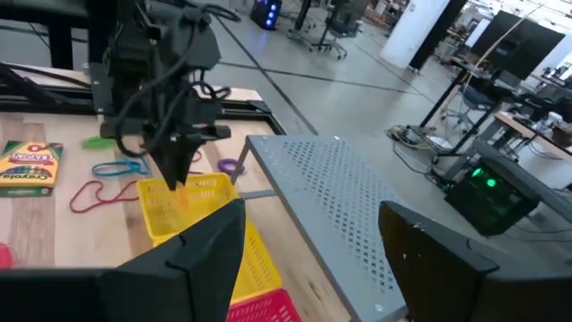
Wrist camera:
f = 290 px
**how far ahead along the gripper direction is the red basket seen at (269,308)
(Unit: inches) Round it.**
That'd be 8 inches.

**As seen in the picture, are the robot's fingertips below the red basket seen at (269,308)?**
No.

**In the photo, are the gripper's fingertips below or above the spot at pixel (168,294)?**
In the photo, the gripper's fingertips are above the spot at pixel (168,294).

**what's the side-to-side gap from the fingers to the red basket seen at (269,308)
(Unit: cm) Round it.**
Probably 3 centimeters left.

